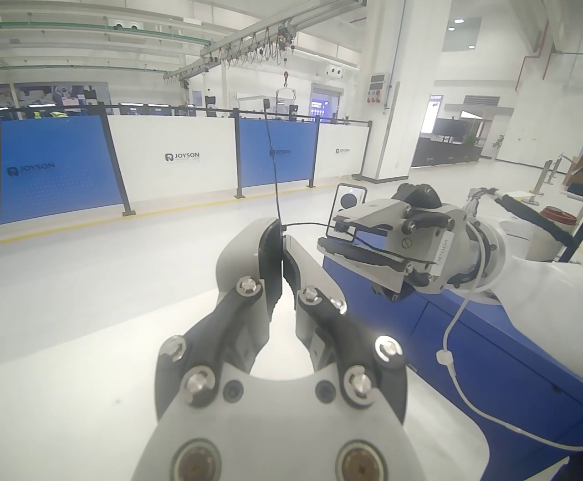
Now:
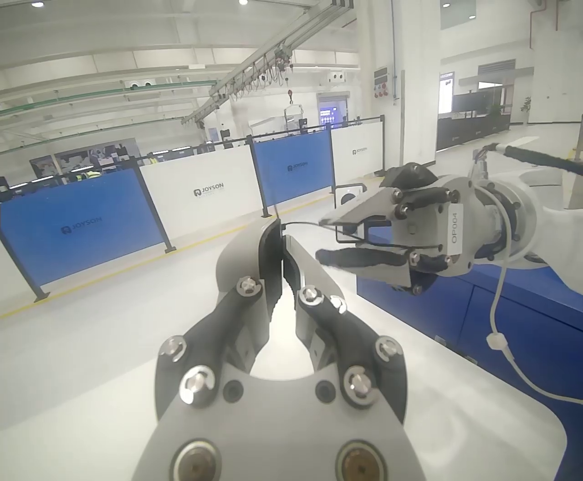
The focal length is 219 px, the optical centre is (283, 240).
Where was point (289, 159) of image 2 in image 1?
[273, 143]
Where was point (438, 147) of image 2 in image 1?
[413, 164]
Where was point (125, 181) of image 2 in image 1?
[89, 128]
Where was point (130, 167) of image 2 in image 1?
[96, 114]
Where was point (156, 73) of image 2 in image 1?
[146, 17]
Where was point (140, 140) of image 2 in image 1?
[113, 86]
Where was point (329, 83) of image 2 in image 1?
[326, 76]
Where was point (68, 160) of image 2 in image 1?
[28, 93]
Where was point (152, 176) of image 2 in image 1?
[120, 130]
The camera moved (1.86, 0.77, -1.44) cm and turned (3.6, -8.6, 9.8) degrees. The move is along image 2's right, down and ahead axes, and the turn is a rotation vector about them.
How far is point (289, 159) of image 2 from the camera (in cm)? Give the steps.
In image 1: (273, 143)
Lens distortion: small
Corrected for the turn = (273, 143) rotated by (-3.6, 8.6, -9.8) degrees = (291, 159)
Shift in x = 291 - 289 = 2 px, too small to triangulate
Depth by eye ≈ 331.1 cm
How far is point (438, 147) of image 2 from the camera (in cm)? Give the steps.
In image 1: (413, 164)
Lens distortion: too large to triangulate
Depth by eye ≈ 502.2 cm
